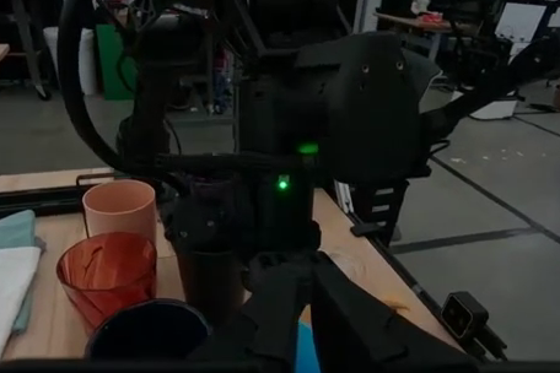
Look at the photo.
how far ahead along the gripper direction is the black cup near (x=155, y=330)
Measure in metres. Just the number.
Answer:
0.21
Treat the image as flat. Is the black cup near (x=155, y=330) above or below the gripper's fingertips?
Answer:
below
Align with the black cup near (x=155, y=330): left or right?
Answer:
left
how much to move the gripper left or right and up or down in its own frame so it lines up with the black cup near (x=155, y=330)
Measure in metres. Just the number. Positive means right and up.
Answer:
(-0.12, -0.17)
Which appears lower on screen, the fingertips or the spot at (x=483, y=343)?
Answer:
the spot at (x=483, y=343)
